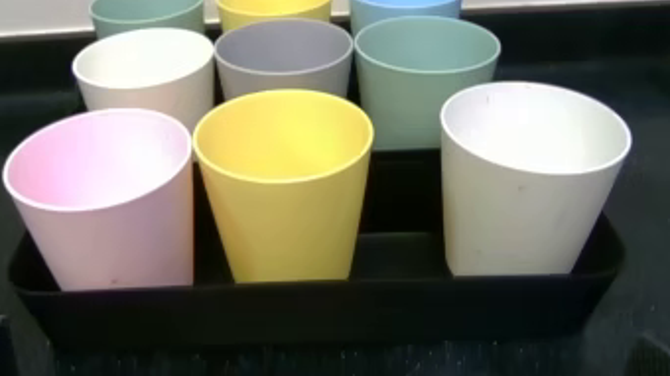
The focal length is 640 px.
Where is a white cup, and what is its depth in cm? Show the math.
Pixel: (536, 140)
Opposite edges: (536, 83), (536, 272)
Span in the image = 272 - 83 = 189 px
True span ≈ 8.5 cm
Depth = focal length * true span / span in the image = 640 * 8.5 / 189 = 28.8 cm
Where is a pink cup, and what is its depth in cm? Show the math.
Pixel: (97, 172)
Opposite edges: (94, 112), (102, 289)
Span in the image = sqrt((102 - 94)^2 + (289 - 112)^2) = 177 px
True span ≈ 7.9 cm
Depth = focal length * true span / span in the image = 640 * 7.9 / 177 = 28.6 cm
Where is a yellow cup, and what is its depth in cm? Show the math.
Pixel: (282, 140)
Opposite edges: (283, 91), (283, 280)
Span in the image = 280 - 91 = 189 px
True span ≈ 8.7 cm
Depth = focal length * true span / span in the image = 640 * 8.7 / 189 = 29.5 cm
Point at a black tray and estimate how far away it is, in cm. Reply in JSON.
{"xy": [401, 302], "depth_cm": 27.3}
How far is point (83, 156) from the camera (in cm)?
28.7
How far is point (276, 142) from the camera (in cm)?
30.8
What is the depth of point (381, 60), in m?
0.366
